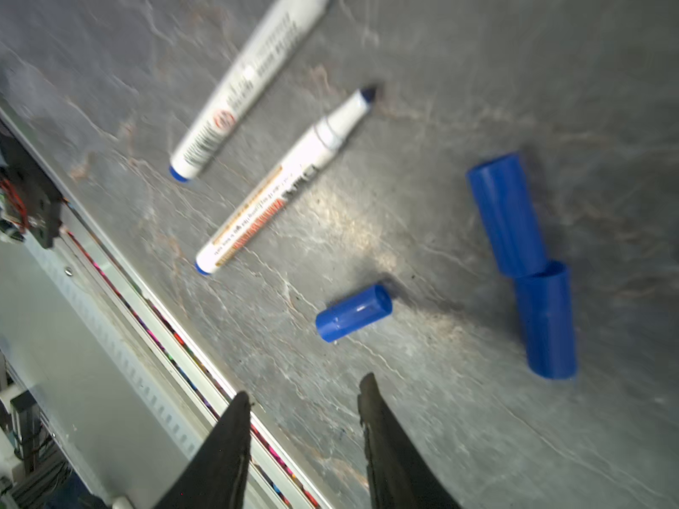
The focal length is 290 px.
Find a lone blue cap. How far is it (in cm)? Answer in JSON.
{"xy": [354, 312], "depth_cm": 12.1}
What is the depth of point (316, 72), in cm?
11.1
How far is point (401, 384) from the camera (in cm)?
13.3
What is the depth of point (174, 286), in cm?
20.2
